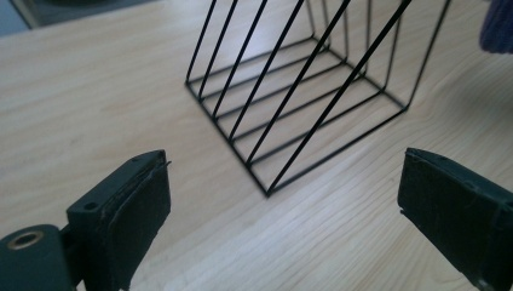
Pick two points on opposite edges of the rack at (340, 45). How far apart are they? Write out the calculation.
True span ~ 24.8 cm
Edges: (195, 98), (413, 98)
Span in the image = 413 - 195 = 218 px
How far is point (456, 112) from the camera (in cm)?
29.4
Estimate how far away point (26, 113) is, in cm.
25.5
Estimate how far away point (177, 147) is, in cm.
24.3
